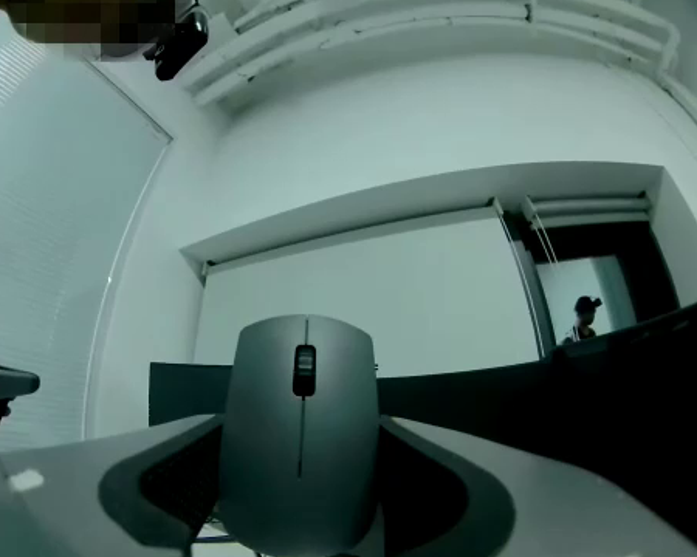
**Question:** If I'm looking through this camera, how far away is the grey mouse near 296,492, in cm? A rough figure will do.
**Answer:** 7 centimeters

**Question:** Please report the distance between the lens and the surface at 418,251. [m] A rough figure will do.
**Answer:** 0.78 meters

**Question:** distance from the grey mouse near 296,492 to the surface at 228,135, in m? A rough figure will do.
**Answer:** 1.79 meters

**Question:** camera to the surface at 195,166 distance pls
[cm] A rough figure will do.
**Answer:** 110 centimeters

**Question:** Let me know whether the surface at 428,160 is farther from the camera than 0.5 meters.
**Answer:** yes

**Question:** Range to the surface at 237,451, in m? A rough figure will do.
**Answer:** 0.07 meters

